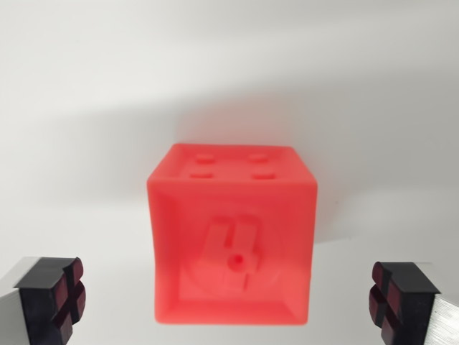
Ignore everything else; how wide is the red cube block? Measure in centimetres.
roughly 5.2 cm
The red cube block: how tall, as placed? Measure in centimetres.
roughly 5.3 cm
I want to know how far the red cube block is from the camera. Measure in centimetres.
roughly 12.1 cm
